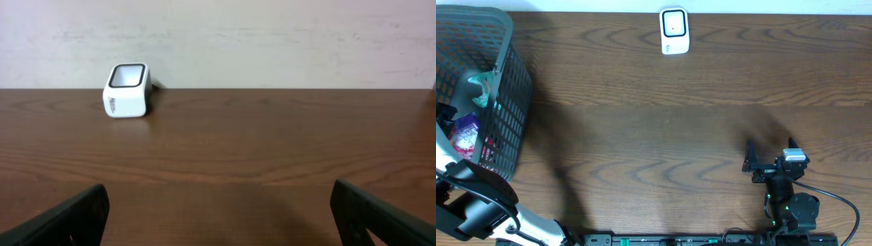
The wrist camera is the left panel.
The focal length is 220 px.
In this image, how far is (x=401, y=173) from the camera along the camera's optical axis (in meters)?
0.321

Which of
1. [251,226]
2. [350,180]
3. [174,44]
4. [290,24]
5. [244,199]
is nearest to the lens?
[251,226]

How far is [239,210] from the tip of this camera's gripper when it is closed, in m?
0.199

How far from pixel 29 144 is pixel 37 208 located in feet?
0.577

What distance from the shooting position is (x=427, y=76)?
1.880 feet

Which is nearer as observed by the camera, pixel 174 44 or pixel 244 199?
pixel 244 199

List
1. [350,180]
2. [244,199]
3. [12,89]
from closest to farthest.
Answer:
[244,199]
[350,180]
[12,89]

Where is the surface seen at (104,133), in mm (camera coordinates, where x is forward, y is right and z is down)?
(434, -218, 21)

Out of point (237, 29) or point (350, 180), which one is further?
point (237, 29)

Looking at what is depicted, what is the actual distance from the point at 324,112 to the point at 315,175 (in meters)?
0.212

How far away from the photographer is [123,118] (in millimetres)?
480

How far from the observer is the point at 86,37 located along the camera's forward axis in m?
0.556

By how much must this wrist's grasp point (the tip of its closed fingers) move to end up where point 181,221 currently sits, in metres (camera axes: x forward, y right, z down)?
(0.170, -0.041, 0.085)

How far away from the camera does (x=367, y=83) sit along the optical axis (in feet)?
1.931

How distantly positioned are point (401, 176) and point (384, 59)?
0.372 m

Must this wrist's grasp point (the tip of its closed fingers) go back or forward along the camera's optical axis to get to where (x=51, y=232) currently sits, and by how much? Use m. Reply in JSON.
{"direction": "back", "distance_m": 0.031}

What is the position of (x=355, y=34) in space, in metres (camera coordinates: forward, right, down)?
(0.530, 0.337, -0.211)

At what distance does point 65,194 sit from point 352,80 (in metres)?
0.672

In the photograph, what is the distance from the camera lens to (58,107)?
1.745 feet

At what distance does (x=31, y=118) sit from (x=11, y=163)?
0.540ft

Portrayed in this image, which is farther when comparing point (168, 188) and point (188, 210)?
point (168, 188)

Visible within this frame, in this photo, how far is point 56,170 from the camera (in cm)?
34.6

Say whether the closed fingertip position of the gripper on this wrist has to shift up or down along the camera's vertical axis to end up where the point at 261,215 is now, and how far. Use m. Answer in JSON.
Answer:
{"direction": "down", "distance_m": 0.079}

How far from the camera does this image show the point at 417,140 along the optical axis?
0.388 meters

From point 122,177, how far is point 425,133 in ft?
1.780

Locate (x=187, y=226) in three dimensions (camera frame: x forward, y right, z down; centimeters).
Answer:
(25.8, -3.3, 12.3)

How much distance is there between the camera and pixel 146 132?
43.3 cm
